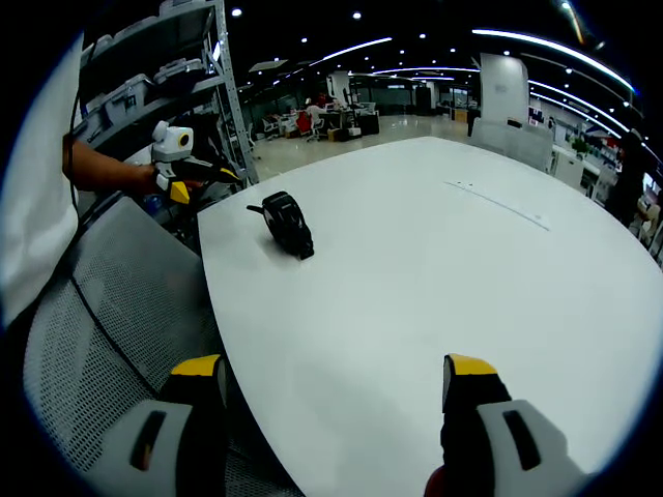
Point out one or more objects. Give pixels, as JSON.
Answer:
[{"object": "grey mesh chair seat", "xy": [115, 312]}]

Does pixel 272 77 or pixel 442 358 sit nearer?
pixel 442 358

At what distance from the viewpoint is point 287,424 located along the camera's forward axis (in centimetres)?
15.4

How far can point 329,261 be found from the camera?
0.318 metres

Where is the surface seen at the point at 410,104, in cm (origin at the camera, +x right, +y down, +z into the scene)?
(221.5, -447.2, 502.4)

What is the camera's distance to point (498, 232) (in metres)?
0.317

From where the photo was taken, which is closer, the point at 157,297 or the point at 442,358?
the point at 442,358

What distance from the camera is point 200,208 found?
912mm

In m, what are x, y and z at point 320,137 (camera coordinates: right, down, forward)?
(-0.333, -2.711, 4.464)

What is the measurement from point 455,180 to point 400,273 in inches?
15.38

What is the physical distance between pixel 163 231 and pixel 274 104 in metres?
6.467

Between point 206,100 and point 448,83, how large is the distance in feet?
21.588

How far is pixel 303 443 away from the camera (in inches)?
5.44

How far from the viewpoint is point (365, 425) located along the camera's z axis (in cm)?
14.8

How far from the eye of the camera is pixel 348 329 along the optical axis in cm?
22.8

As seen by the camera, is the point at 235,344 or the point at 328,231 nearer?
the point at 235,344

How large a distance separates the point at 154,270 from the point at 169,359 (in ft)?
0.430

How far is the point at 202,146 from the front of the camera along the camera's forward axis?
885 mm
